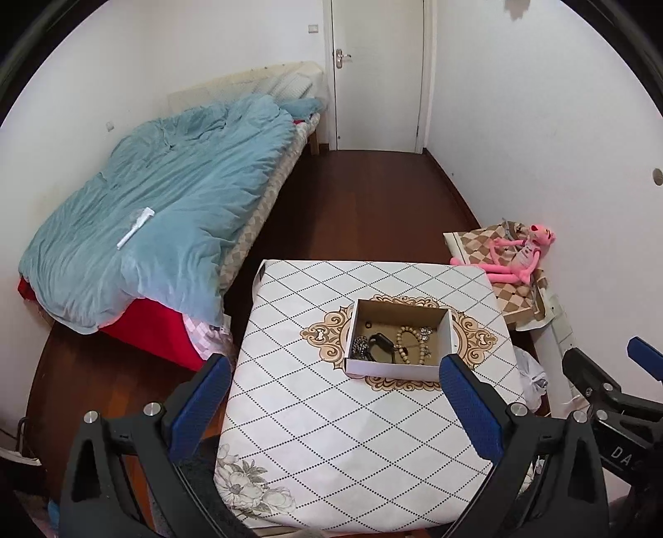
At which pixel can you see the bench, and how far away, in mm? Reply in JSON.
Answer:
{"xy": [290, 434], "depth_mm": 361}

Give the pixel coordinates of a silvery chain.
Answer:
(358, 344)

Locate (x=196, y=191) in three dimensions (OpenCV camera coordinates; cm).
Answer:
(-40.3, -26.3, 63.5)

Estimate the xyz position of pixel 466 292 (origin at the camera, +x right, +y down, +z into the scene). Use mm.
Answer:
(315, 27, 544)

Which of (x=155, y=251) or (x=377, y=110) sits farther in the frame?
(x=377, y=110)

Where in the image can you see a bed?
(162, 207)

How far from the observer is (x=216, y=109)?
4.701 ft

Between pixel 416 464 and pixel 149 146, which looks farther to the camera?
pixel 149 146

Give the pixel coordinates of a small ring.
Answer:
[367,325]

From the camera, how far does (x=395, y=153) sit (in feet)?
7.355

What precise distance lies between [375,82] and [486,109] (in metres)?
1.202

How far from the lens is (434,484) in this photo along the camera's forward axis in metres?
0.287

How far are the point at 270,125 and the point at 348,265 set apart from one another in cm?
100.0

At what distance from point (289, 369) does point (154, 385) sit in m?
0.799

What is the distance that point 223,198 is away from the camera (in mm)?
631

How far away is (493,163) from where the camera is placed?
41.62 inches

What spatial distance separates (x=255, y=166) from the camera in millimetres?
801

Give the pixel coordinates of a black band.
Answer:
(378, 344)

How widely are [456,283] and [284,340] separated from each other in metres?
0.417

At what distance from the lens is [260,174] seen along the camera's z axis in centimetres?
80.0

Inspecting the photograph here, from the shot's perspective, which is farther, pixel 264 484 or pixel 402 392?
pixel 402 392

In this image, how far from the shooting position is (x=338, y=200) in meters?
1.645

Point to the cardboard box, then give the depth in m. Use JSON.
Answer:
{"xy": [395, 369], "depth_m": 0.386}
